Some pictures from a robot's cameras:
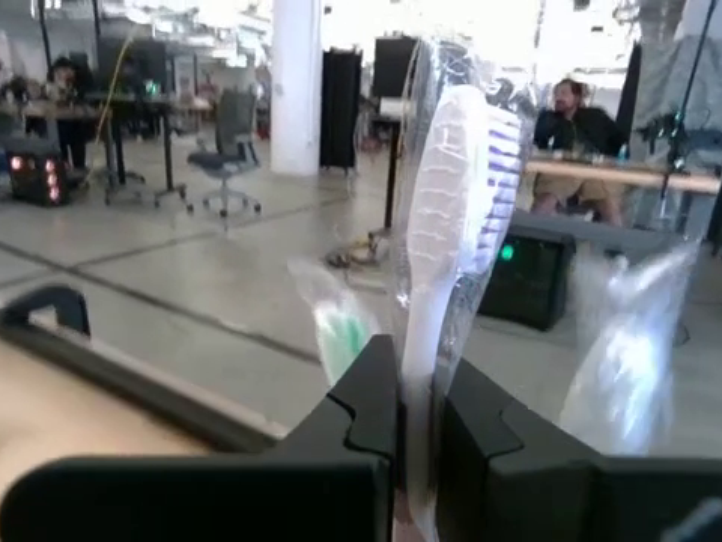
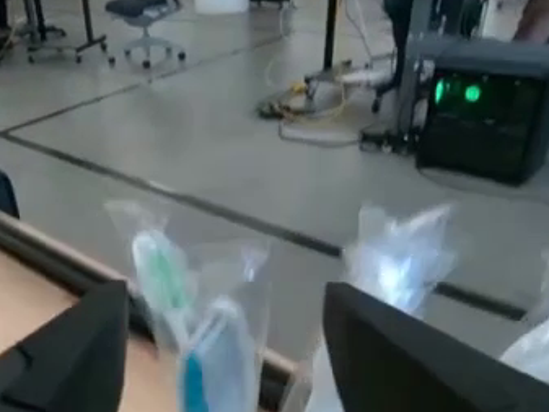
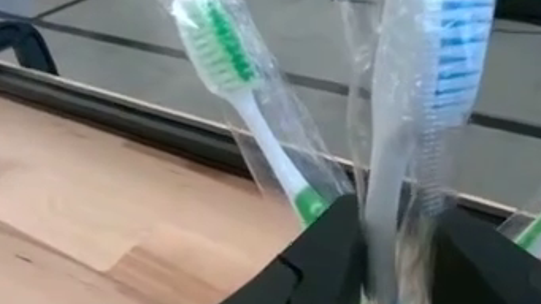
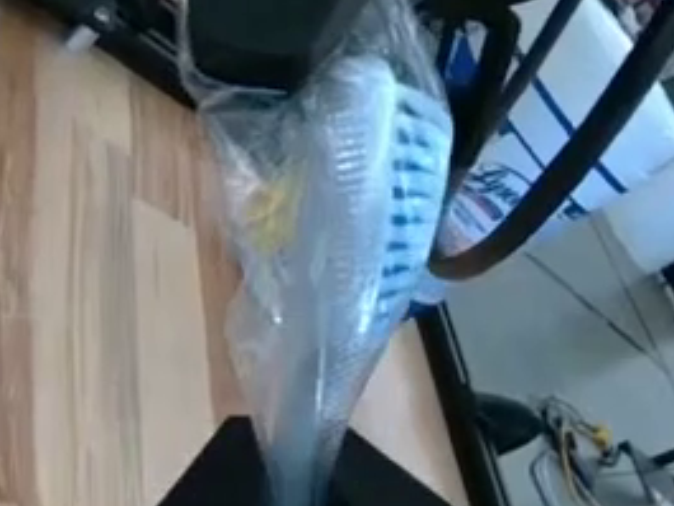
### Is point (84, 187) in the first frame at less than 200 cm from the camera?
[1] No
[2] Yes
1

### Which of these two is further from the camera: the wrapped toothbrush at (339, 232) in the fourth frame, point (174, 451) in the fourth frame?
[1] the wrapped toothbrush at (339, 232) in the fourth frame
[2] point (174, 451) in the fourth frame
2

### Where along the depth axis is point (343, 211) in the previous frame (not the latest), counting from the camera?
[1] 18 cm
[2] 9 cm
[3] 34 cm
2

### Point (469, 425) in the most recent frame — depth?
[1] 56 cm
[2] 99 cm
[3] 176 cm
1

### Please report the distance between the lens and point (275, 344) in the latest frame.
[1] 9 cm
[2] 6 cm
1

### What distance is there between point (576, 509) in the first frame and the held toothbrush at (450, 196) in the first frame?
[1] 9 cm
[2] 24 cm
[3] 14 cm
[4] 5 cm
4

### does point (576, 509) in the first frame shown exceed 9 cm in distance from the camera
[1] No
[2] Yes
1

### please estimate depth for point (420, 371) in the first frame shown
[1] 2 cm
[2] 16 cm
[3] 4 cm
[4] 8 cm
4

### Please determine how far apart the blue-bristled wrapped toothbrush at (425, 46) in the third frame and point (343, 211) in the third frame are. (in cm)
3 cm

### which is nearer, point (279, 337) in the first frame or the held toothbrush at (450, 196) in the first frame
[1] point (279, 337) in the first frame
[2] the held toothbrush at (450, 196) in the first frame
2

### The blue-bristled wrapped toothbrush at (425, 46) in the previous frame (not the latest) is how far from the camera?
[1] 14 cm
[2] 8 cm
2

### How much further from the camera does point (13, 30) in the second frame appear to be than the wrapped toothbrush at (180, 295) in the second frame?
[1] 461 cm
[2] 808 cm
1

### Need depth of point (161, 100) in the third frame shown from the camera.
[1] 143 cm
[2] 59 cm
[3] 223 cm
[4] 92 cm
3

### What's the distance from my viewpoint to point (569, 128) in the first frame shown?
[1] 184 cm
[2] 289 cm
2

